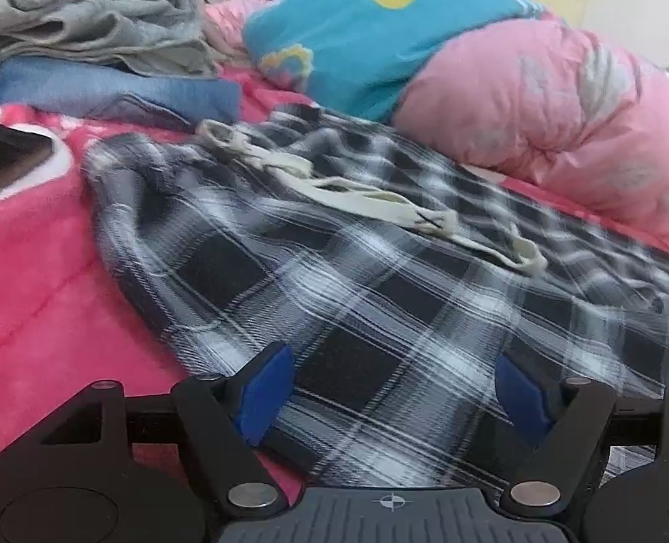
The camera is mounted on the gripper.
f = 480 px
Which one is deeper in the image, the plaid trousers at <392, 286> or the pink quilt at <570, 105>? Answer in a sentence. Between the pink quilt at <570, 105> and the plaid trousers at <392, 286>, the greater distance from the camera belongs to the pink quilt.
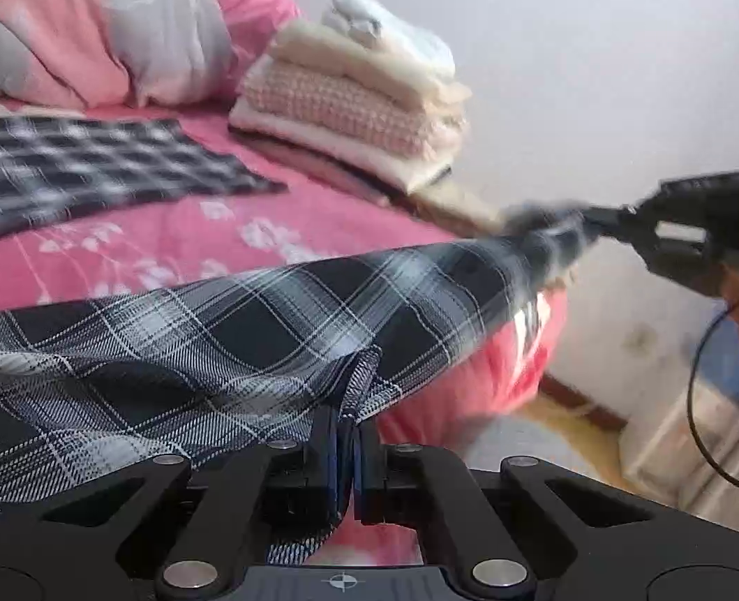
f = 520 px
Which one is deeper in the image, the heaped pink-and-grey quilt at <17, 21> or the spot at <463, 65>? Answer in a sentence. Between the spot at <463, 65> and the heaped pink-and-grey quilt at <17, 21>, the greater distance from the camera belongs to the spot at <463, 65>.
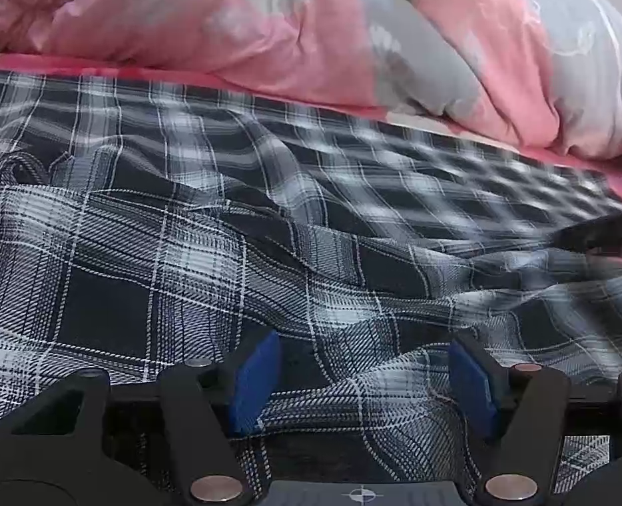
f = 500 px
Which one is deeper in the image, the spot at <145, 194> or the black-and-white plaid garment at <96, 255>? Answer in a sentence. Between the black-and-white plaid garment at <96, 255> and the spot at <145, 194>, the greater distance from the camera belongs to the spot at <145, 194>.
